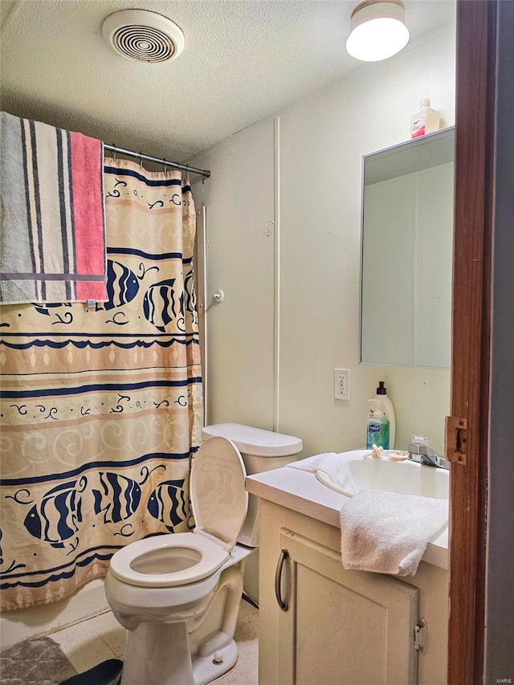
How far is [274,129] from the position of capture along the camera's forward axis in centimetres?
199

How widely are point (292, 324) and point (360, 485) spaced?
779 millimetres

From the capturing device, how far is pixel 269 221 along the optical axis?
2029mm

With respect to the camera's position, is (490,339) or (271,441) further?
(271,441)

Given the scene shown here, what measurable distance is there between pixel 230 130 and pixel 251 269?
0.70m

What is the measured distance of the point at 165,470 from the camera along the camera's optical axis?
2.22 meters

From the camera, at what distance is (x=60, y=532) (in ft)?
6.34

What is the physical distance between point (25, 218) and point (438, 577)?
6.11ft

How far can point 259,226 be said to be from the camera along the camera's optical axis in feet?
6.84

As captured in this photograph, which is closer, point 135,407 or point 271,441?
point 271,441

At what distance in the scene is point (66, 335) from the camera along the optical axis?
1980 millimetres

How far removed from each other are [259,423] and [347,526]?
1.12m

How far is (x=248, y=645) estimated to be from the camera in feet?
5.99

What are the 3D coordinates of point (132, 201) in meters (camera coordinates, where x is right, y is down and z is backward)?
(-0.60, -0.68, -2.14)

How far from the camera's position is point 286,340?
76.9 inches

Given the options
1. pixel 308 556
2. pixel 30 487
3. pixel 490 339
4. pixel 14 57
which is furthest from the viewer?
pixel 30 487

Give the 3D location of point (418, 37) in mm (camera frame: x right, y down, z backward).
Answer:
(529, -997, -1447)

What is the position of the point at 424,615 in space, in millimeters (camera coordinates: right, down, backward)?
(350, 571, -926)

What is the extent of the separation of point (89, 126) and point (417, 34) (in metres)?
1.49

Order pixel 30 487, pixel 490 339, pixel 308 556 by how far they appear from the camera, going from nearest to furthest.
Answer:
1. pixel 490 339
2. pixel 308 556
3. pixel 30 487

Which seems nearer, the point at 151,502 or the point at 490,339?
the point at 490,339

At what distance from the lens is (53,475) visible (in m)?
1.92

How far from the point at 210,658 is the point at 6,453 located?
1.15 meters
